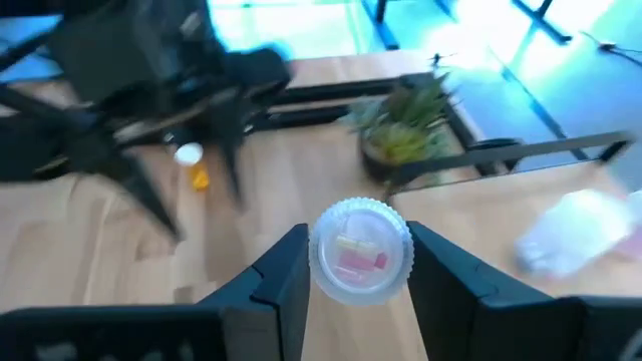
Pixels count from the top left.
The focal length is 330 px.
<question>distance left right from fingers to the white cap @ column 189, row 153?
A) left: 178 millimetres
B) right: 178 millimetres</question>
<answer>A</answer>
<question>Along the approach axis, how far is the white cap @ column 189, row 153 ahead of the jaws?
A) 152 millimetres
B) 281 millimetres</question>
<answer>B</answer>
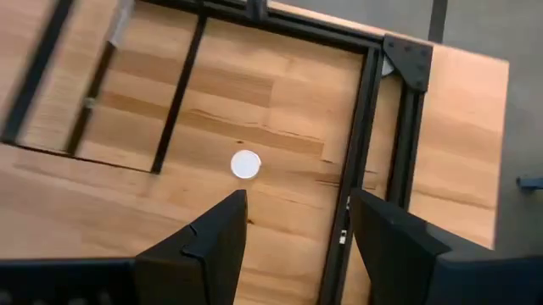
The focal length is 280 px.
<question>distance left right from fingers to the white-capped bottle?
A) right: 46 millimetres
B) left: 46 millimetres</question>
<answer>B</answer>
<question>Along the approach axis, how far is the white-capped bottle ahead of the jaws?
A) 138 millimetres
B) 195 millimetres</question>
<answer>B</answer>
